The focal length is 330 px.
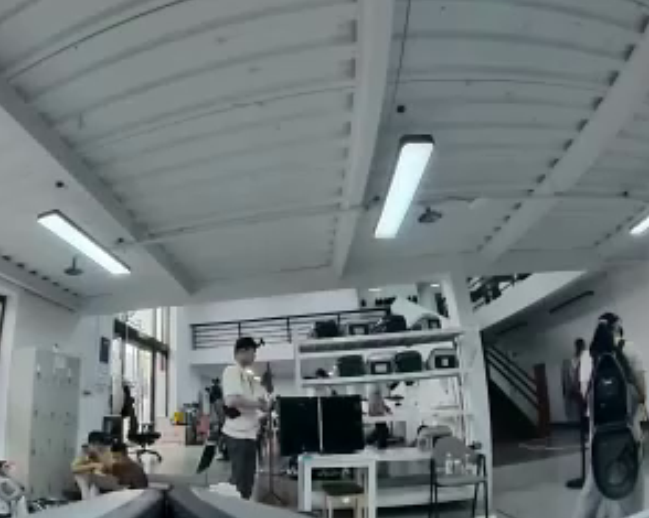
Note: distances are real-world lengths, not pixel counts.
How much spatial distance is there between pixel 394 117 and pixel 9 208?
3.156m

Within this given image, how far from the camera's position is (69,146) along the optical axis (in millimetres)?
1802

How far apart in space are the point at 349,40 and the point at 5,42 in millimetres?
1788

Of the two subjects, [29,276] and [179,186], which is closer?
[179,186]

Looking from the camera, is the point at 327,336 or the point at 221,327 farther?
the point at 221,327

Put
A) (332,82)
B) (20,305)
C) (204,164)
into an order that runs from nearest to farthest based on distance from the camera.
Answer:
(332,82)
(204,164)
(20,305)

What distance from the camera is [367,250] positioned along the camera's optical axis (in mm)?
4266

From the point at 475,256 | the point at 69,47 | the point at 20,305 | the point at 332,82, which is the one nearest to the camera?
the point at 69,47

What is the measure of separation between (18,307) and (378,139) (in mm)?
4227

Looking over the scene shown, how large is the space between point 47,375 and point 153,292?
1.857 meters

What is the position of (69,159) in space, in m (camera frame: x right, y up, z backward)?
(-1.606, 0.766, -1.791)

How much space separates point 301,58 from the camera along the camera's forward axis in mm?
1837

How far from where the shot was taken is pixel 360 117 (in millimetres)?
2204

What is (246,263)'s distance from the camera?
13.336ft

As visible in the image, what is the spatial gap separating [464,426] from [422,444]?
74.6 centimetres

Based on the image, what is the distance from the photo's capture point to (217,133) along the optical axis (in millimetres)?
2172

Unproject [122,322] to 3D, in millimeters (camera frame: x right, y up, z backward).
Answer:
(-2982, -912, -4322)

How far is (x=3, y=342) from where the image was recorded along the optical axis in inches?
101.87

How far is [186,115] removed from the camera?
6.437 feet

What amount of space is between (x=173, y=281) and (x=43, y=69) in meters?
2.823

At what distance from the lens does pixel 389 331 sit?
152.18 inches

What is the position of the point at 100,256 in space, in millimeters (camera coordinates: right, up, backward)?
(-1922, 90, -2498)
